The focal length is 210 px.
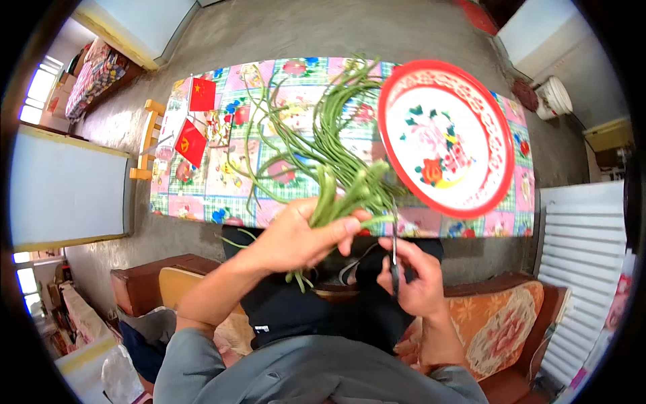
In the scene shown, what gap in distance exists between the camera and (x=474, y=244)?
903mm

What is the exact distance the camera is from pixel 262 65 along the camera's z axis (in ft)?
1.542

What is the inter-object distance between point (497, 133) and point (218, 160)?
716 millimetres

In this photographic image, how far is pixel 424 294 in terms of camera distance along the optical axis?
23.7 centimetres

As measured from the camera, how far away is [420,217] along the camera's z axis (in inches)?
17.80

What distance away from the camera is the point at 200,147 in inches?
16.02

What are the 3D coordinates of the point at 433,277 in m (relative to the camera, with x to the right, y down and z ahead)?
(0.144, 0.100, 0.239)

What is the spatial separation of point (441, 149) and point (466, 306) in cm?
56.0

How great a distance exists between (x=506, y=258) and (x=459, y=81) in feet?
3.832

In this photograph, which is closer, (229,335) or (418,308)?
(418,308)

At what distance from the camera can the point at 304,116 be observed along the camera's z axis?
1.519 ft

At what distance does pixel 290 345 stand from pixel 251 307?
228 millimetres

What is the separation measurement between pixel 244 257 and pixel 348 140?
341 mm

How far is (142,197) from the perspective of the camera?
3.223 feet

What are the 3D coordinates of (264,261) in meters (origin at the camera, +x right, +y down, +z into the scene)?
(-0.071, 0.067, 0.225)

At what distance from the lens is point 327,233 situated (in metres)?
0.223

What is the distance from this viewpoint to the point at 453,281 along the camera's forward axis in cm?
92.6

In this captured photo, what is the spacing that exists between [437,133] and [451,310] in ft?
1.902

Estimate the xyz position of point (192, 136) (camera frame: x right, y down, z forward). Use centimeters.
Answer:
(-29.6, -14.6, 36.9)
